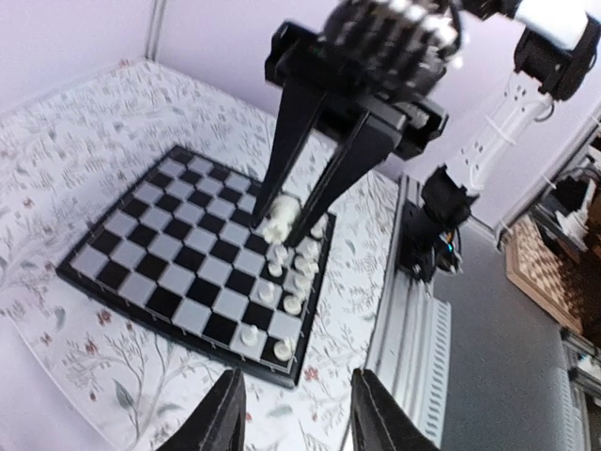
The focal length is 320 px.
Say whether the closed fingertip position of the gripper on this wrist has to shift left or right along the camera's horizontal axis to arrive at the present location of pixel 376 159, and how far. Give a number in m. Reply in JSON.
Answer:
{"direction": "right", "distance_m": 0.038}

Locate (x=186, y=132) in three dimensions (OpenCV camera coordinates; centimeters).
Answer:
(-19.9, -15.8, 53.4)

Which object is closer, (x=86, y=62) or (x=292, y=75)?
(x=292, y=75)

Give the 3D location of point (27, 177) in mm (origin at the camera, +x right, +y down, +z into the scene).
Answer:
(-382, -62, 339)

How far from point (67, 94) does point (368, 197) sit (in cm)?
63.7

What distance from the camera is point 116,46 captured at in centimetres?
60.7

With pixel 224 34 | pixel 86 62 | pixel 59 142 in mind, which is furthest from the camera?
pixel 224 34

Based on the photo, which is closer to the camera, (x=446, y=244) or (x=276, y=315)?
(x=276, y=315)

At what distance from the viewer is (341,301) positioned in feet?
1.334

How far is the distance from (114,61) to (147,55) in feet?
0.402

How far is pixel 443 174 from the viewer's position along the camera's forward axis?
0.459 m

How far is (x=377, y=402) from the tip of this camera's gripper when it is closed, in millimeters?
30

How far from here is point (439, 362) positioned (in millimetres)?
387

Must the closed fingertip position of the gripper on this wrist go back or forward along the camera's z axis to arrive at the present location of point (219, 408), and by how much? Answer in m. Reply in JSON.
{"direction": "back", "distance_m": 0.023}

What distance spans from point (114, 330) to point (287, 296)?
196 mm

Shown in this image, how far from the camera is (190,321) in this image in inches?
11.74

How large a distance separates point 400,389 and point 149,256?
335mm

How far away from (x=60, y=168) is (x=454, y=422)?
646 mm

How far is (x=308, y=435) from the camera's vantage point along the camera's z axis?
0.892 feet

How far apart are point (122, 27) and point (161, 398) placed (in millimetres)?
764

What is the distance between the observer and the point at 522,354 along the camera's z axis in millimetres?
451

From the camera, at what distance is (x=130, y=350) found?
0.876 feet

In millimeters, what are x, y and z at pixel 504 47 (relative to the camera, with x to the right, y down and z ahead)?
(410, -343, 480)

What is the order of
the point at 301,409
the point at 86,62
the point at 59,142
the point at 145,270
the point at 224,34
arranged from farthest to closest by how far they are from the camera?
the point at 224,34 > the point at 86,62 > the point at 59,142 > the point at 145,270 > the point at 301,409

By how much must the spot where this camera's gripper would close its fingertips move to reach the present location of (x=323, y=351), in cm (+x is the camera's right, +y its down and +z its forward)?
(2.9, 9.9, 25.3)

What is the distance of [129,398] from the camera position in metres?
0.235

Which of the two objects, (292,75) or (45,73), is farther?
(45,73)
